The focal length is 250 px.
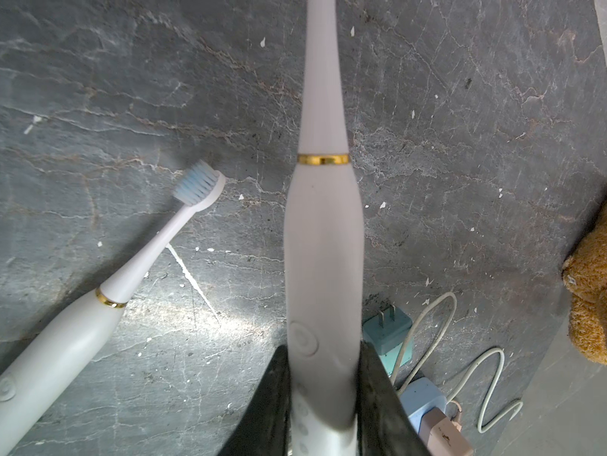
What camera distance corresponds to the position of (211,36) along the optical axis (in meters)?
0.125

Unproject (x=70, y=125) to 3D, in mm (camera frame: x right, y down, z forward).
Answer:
(-100, -42, 118)

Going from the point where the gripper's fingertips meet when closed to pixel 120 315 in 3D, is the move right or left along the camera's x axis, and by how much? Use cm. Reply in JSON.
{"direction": "left", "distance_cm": 9.8}

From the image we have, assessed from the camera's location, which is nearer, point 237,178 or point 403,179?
point 237,178

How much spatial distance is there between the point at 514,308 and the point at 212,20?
49.4 centimetres

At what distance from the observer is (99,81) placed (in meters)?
0.116

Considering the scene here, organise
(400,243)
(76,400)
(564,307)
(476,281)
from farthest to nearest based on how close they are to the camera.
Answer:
(564,307) → (476,281) → (400,243) → (76,400)

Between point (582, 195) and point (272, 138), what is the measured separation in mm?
503

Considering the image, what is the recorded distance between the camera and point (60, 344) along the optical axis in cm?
12.5

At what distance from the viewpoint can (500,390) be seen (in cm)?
44.8

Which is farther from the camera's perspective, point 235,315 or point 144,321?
point 235,315

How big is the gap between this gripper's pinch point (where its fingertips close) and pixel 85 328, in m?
0.112

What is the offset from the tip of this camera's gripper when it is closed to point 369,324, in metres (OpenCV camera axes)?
(0.052, 0.035, 0.133)

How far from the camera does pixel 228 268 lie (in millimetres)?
166

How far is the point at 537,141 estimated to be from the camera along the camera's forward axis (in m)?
0.267

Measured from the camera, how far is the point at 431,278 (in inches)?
10.14

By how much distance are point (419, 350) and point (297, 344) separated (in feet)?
0.891

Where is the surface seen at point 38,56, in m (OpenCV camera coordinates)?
(-0.104, -0.064, 0.108)

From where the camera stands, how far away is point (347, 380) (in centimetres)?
7.9

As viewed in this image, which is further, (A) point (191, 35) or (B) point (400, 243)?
(B) point (400, 243)

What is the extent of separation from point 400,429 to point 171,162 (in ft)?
0.462

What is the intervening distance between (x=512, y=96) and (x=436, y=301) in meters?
0.209

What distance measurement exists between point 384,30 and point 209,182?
143mm

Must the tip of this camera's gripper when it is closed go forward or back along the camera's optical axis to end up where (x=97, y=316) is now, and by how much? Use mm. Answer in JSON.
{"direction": "forward", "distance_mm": 31}

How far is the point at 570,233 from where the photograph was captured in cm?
38.4

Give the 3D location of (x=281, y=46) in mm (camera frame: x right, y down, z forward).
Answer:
(-11, -94, 138)

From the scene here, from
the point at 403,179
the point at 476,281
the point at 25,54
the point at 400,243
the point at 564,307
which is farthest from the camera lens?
the point at 564,307
